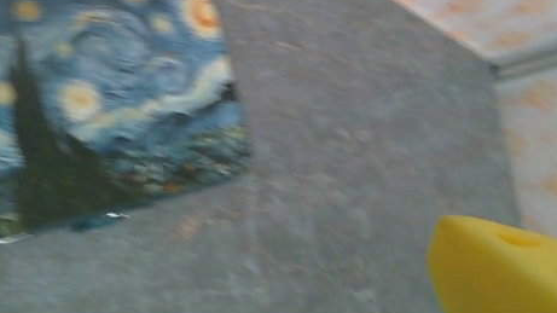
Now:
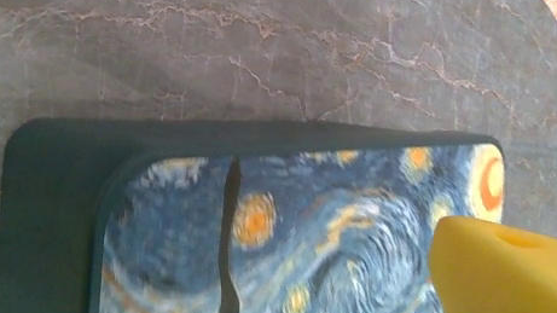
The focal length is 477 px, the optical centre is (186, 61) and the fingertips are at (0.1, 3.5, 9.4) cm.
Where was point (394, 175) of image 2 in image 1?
[116, 1]
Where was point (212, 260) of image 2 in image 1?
[7, 23]
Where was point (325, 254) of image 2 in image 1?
[78, 30]
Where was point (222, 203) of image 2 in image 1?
[8, 1]
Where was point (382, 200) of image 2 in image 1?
[110, 11]
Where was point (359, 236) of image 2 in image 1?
[99, 25]
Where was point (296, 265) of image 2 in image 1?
[59, 32]
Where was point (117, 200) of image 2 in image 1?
out of view
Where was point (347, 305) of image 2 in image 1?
[100, 56]
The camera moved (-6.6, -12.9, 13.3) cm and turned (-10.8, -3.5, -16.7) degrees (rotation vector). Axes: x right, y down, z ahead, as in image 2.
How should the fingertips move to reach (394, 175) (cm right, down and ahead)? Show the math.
In image 1: (116, 1)
Lens distortion: small
With the camera's turn undone = (116, 1) rotated by (10.8, 3.5, 16.7) degrees = (177, -106)
Parallax in y = -106 - 175 = -281 px
Pixels from centre = -106 - 61 = -167 px
Depth = (focal length * move down - pixels from centre * move ahead) / parallax = (477 * (-12.9) - (-167) * 13.3) / (-281) = (-6153.3 - (-2221.1)) / (-281) = -3932.2 / (-281) = 14.0 cm
Right of the camera = (x - centre x) * depth / focal length = (394 - 186) * 14.0 / 477 = 6.1 cm
Down from the camera = (y - centre y) * depth / focal length = (175 - 61) * 14.0 / 477 = 3.3 cm
Offset = (right, down, depth) - fingertips = (6.1, 3.3, 14.0) - (0.1, 3.5, 9.4) = (6.0, -0.2, 4.6) cm
Between the fingers? no
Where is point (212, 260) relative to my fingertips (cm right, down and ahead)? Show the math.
In image 1: (7, 23)
Lens distortion: small
With the camera's turn undone = (7, 23) rotated by (10.8, 3.5, 16.7) degrees = (64, -115)
Parallax in y = -115 - 260 = -375 px
Pixels from centre = -115 - 61 = -176 px
Depth = (focal length * move down - pixels from centre * move ahead) / parallax = (477 * (-12.9) - (-176) * 13.3) / (-375) = (-6153.3 - (-2340.8)) / (-375) = -3812.5 / (-375) = 10.2 cm
Right of the camera = (x - centre x) * depth / focal length = (212 - 186) * 10.2 / 477 = 0.6 cm
Down from the camera = (y - centre y) * depth / focal length = (260 - 61) * 10.2 / 477 = 4.3 cm
Offset = (right, down, depth) - fingertips = (0.6, 4.3, 10.2) - (0.1, 3.5, 9.4) = (0.5, 0.8, 0.8) cm
Between the fingers? maybe
